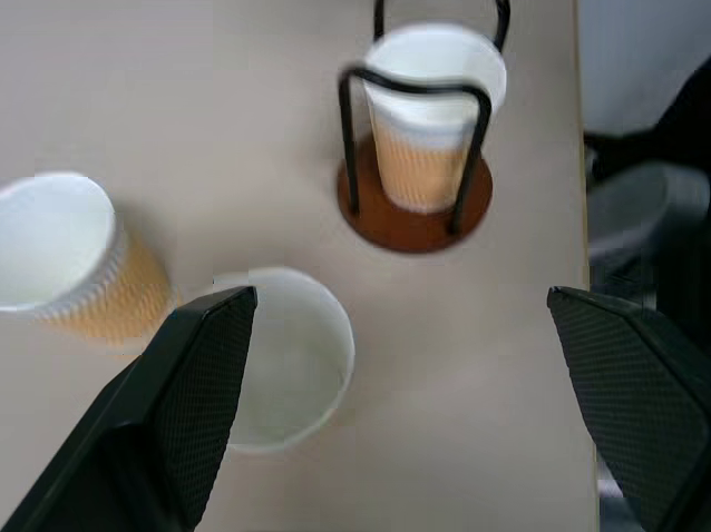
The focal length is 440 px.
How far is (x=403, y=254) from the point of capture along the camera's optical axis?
0.29 meters

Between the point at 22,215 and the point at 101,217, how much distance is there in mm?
35

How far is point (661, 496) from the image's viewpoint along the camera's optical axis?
6.6cm

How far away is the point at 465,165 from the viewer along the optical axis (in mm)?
249

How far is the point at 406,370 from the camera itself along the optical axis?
25.8cm

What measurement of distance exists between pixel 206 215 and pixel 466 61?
197 mm

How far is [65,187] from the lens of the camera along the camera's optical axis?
0.22m

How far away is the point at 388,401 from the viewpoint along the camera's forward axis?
0.820ft

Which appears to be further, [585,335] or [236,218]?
[236,218]

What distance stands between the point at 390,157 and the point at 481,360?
0.430ft

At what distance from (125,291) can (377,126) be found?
0.16 m

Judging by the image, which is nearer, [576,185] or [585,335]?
[585,335]

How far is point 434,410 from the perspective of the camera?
247 millimetres

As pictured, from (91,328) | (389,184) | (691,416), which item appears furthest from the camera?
(389,184)

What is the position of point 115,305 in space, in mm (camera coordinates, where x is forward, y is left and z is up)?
(224, 123, -20)

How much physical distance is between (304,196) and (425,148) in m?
0.11

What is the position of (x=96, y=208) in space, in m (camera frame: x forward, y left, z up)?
(0.225, 0.134, 0.030)

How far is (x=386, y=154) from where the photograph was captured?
259 mm

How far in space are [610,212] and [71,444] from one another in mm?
503

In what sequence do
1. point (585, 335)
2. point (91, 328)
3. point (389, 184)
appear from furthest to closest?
1. point (389, 184)
2. point (91, 328)
3. point (585, 335)

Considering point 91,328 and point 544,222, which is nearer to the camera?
point 91,328

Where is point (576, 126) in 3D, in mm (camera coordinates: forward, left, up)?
(327, -166, 105)

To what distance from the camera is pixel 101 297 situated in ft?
0.70
